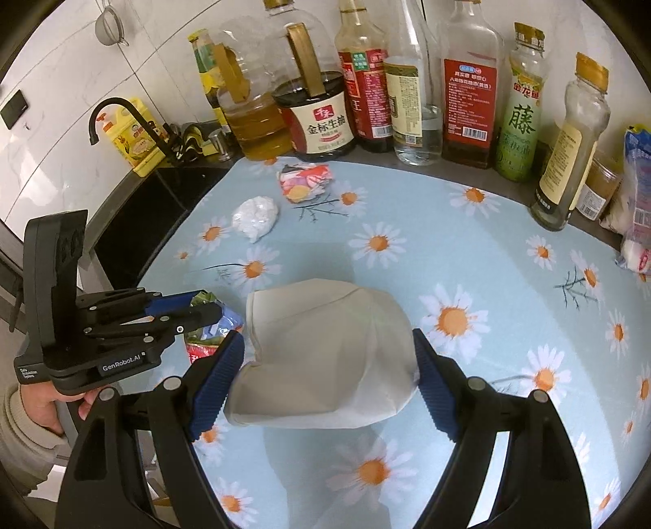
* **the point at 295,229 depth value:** 278 millimetres
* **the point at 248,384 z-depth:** 94 millimetres
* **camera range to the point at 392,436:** 150 millimetres
